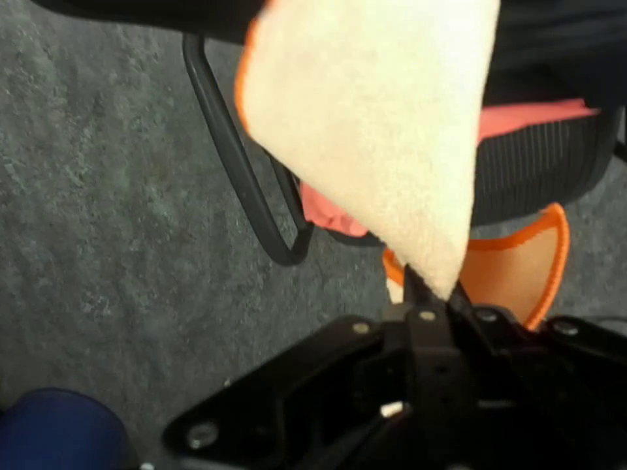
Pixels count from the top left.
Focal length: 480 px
[INFO] the seat seen at (534, 173) depth from viewpoint: 32 in
[INFO] the seat seen at (534, 173) / the towel seen at (367, 98) distance: 29 in
[INFO] the towel seen at (367, 98) range from camera: 7 in
[INFO] the shirt seen at (530, 118) depth estimate: 27 in
[INFO] sensor-to-spot at pixel (63, 384) distance: 80 in
[INFO] the spot at pixel (188, 305) farther than the spot at pixel (301, 258) by: 37 in
[INFO] which farther the spot at pixel (418, 254) or the spot at pixel (209, 327): the spot at pixel (209, 327)
[INFO] measured depth of the spot at pixel (626, 92): 17 in
